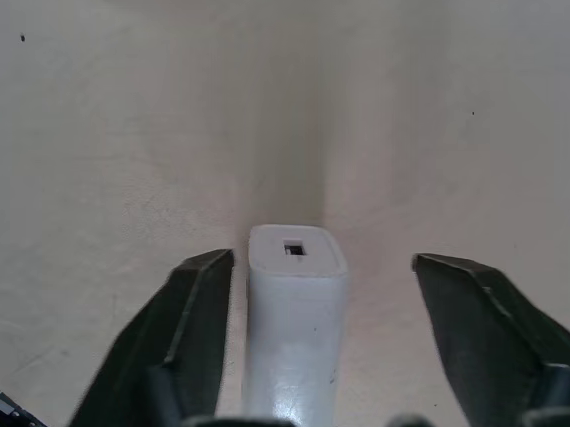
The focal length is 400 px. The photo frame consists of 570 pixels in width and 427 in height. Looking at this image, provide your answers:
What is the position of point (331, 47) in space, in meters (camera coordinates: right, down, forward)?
(0.013, -0.046, 0.111)

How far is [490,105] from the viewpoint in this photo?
0.119 meters

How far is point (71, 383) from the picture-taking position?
0.428ft

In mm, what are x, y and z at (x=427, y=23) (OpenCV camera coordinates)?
(40, -54, 111)

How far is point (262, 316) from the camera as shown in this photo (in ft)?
0.288

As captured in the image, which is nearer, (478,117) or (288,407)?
(288,407)

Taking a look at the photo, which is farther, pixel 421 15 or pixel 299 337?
pixel 421 15

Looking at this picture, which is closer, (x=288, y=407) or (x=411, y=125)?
(x=288, y=407)

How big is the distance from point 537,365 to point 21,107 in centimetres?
13.3

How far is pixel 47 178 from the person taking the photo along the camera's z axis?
0.114 metres

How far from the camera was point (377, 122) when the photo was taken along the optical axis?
0.382 ft

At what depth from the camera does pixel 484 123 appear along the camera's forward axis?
120 mm

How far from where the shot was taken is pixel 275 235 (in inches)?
4.19

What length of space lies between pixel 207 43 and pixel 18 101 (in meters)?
0.054

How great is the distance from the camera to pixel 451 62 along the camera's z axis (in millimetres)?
115

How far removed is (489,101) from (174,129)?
9.4 centimetres

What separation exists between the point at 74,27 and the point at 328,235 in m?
0.087

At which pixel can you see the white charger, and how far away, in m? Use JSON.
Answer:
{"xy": [296, 304], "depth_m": 0.087}
